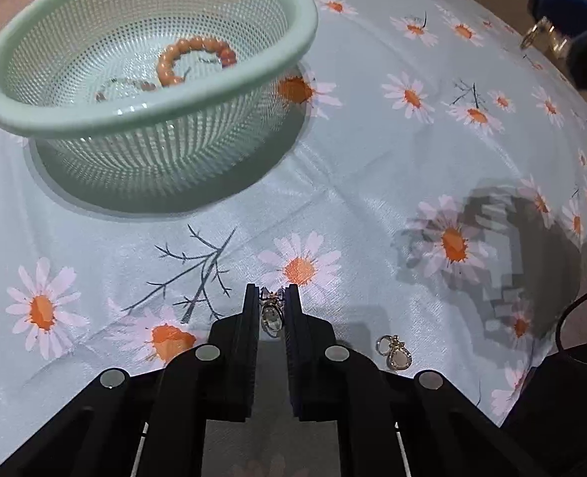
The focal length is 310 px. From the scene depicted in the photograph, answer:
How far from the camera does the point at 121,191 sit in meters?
0.154

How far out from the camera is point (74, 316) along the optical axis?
0.125 m

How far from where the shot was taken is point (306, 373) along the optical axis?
0.076 meters

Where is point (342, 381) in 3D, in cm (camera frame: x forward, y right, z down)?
(7.3, 1.3, 3.7)

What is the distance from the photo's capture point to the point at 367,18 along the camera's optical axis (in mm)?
264

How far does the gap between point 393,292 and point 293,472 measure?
10.9 centimetres

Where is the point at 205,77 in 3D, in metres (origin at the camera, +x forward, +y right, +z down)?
(0.099, -0.032, -0.059)

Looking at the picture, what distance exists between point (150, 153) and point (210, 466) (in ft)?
0.511

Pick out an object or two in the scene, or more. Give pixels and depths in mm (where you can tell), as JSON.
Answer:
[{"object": "orange bead bracelet", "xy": [190, 57]}, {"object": "mint-green mesh basket", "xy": [20, 112]}, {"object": "small gold pendant", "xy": [271, 317], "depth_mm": 147}, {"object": "cloth", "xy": [370, 202], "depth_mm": 181}]

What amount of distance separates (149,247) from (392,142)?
0.173m

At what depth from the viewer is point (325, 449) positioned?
0.410ft

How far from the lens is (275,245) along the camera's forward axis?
161mm

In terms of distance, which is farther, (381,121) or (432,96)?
(432,96)

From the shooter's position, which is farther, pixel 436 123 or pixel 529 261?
pixel 436 123

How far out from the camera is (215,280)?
148 mm

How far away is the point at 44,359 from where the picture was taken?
0.113 meters

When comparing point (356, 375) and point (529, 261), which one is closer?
point (356, 375)

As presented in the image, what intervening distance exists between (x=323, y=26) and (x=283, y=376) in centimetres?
28.9
